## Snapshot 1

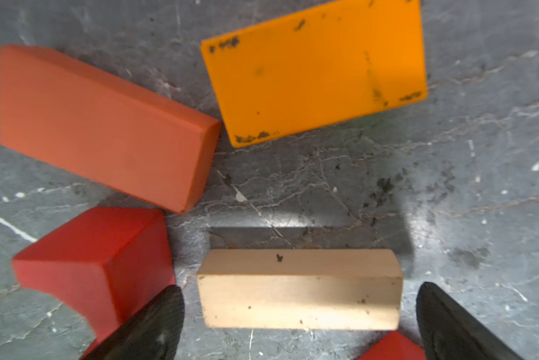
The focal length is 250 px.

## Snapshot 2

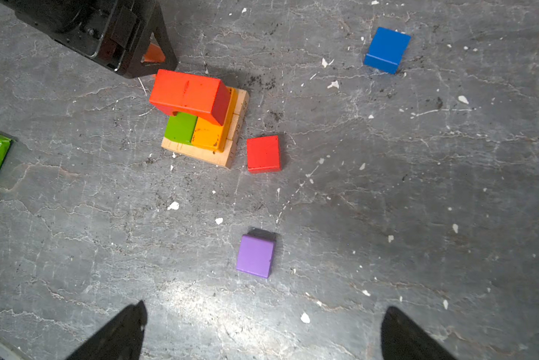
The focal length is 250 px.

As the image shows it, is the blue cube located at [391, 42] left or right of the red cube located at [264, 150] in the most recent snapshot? right
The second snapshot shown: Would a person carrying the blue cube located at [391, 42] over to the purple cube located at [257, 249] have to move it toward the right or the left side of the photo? left
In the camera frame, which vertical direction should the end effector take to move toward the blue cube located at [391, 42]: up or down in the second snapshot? up
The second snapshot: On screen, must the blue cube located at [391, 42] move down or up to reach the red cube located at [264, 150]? down
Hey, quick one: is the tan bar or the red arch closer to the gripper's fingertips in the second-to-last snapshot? the tan bar
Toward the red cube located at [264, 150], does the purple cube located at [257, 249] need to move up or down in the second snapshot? up
